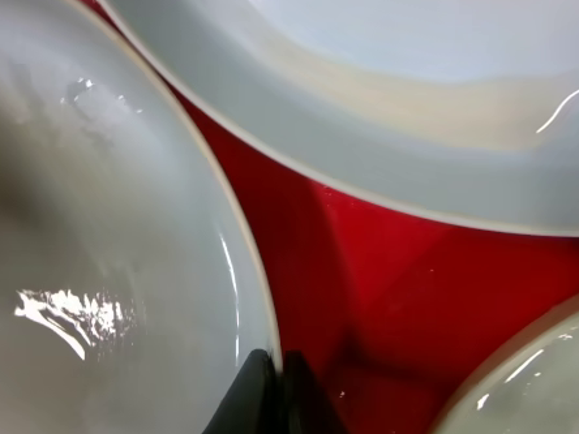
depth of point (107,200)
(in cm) approximately 10.5 centimeters
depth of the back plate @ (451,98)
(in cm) approximately 8.7 centimeters
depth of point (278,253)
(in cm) approximately 10.2 centimeters
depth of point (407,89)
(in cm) approximately 8.9 centimeters
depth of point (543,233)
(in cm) approximately 8.8 centimeters
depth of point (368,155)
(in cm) approximately 9.3 centimeters
